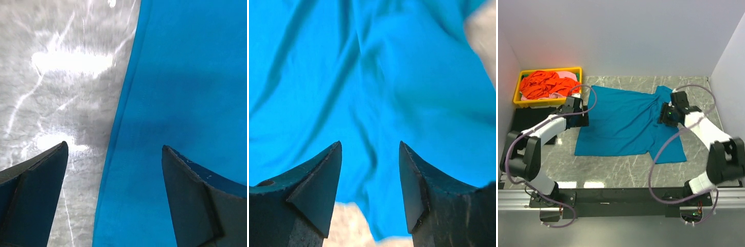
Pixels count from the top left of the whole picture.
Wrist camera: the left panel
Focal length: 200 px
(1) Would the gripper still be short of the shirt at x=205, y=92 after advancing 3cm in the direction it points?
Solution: Yes.
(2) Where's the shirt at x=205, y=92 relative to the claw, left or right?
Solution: right
